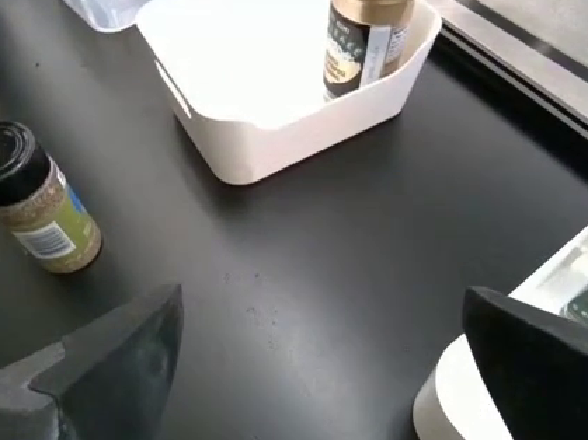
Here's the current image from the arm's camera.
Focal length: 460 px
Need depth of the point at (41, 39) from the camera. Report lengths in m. Roughly 0.453 m
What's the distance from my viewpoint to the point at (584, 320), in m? Roughly 0.280 m
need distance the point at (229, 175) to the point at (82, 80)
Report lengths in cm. Roughly 19.1 cm
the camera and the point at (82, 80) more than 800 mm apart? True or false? False
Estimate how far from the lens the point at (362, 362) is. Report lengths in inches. Roughly 11.1 in
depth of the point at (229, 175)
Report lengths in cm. Roughly 34.6 cm
